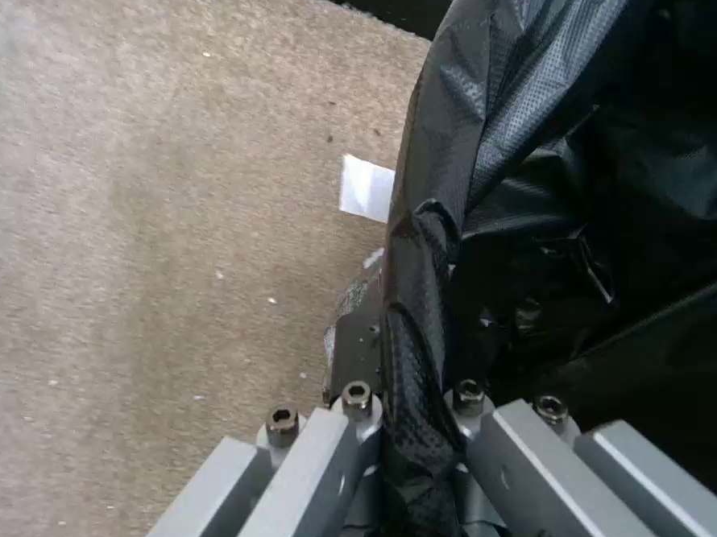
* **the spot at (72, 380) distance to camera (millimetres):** 294
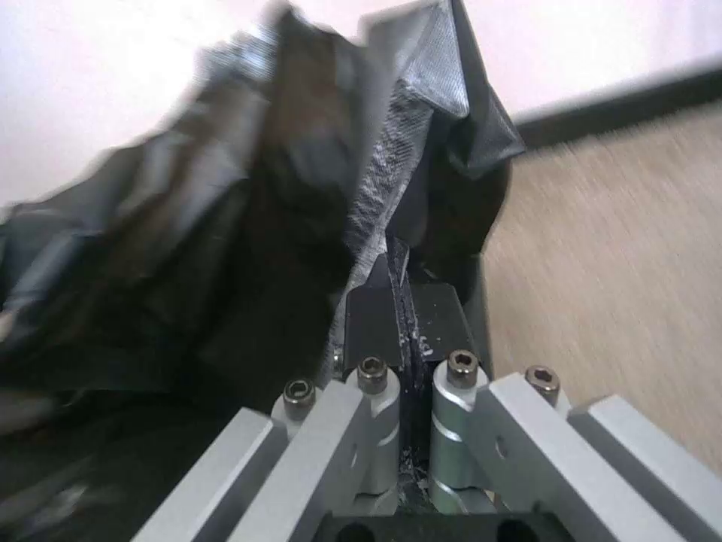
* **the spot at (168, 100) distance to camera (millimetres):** 544
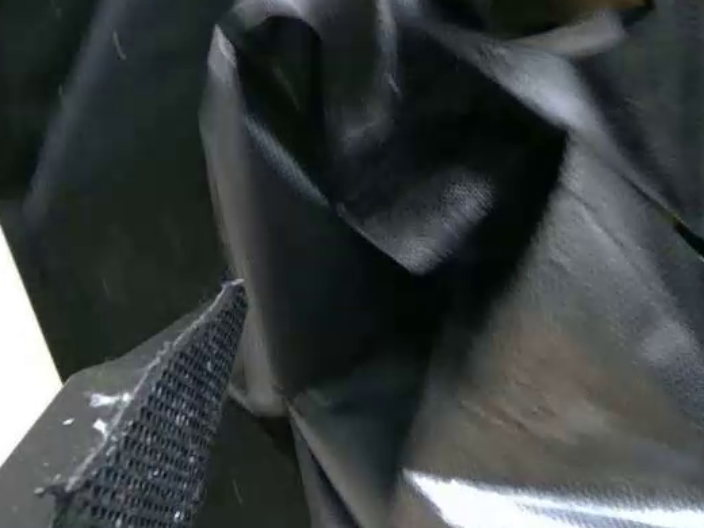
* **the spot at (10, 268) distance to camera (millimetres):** 287
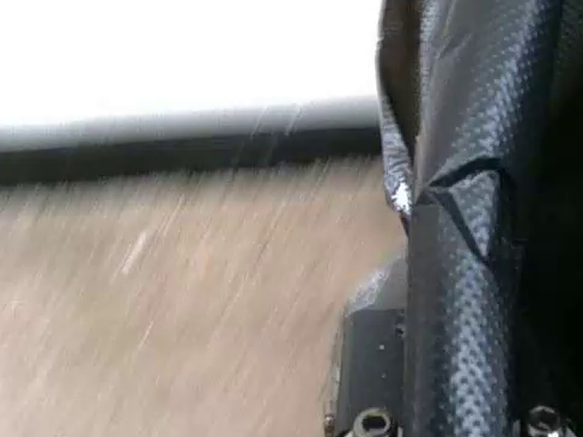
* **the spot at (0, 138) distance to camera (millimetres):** 492
